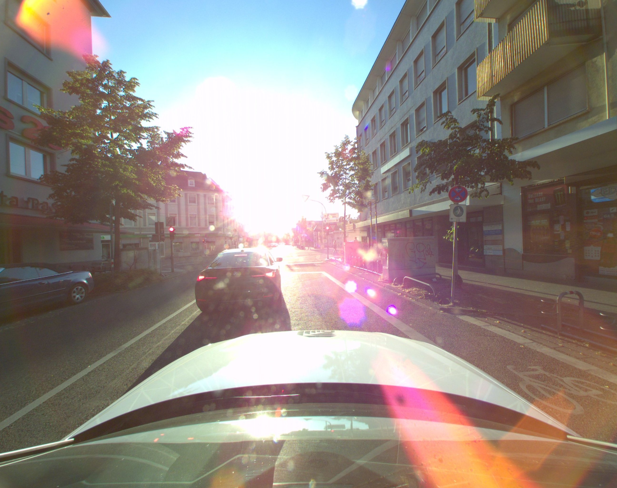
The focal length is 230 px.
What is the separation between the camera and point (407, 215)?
521 inches

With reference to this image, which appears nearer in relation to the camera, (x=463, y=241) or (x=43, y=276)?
(x=43, y=276)

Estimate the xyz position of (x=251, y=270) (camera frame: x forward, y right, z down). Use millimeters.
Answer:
(4768, -1274, 568)

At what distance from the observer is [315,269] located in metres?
13.5

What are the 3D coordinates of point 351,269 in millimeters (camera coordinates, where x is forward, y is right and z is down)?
(12566, 2126, 1454)

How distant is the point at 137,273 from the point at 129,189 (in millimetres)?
3563

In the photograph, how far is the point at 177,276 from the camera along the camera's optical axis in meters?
13.2

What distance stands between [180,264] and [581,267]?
83.4 feet

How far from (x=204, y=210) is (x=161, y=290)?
34627 mm

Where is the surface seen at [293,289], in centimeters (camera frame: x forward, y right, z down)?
(776, -65, 156)

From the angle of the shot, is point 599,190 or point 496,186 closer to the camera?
point 599,190

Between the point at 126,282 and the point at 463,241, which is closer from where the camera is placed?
the point at 126,282

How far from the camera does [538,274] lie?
818cm

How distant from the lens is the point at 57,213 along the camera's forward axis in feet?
36.6

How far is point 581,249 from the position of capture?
22.9 feet

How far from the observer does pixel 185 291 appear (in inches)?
323

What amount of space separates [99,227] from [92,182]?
441 cm

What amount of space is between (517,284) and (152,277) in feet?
47.5

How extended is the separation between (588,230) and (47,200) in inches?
828

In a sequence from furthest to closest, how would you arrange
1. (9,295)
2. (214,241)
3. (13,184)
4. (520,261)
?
(214,241) > (13,184) > (520,261) > (9,295)

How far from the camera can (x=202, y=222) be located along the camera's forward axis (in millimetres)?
39819

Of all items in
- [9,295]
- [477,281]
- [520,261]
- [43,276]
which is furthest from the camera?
[520,261]

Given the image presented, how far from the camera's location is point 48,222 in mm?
10073
